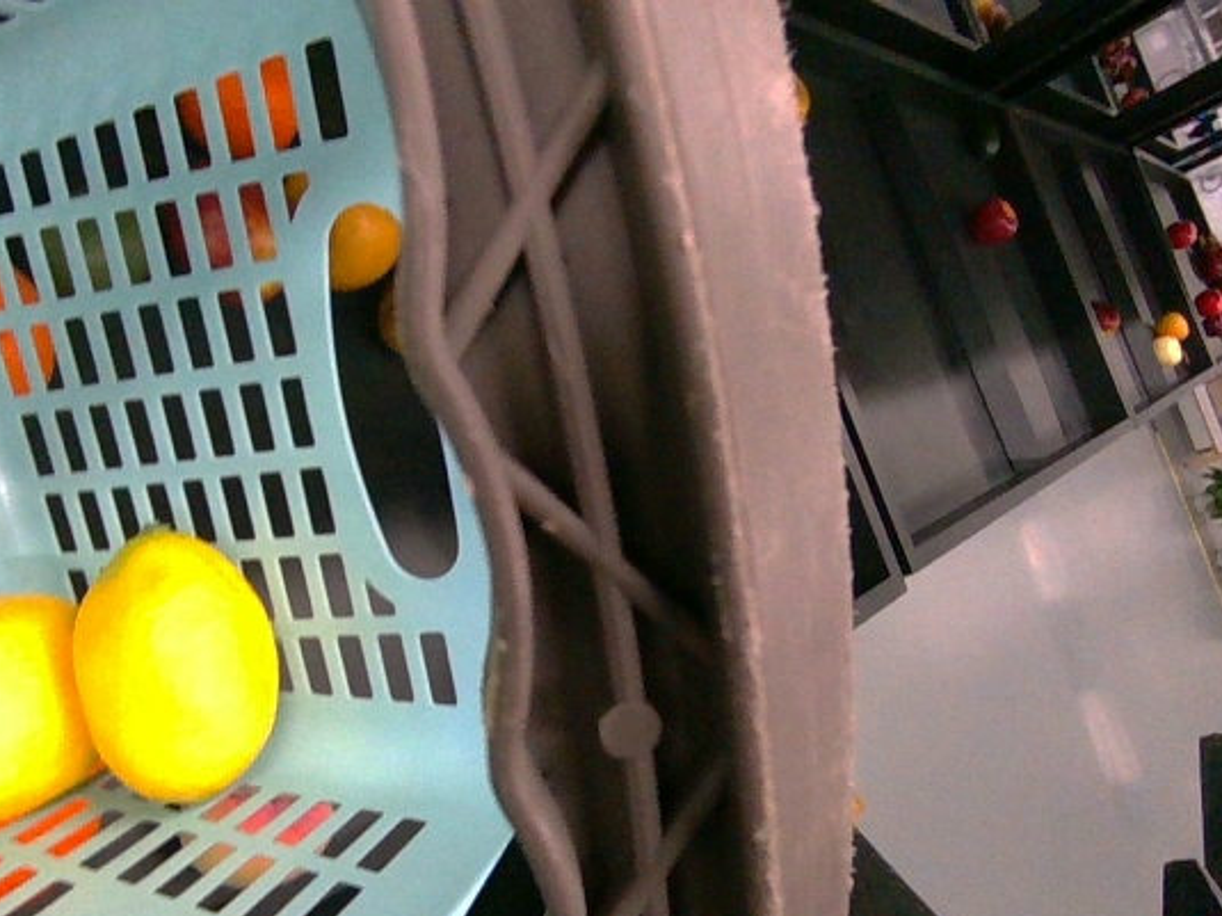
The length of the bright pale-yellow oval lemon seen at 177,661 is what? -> 8.0 cm.
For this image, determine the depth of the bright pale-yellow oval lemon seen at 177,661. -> 26.3 cm.
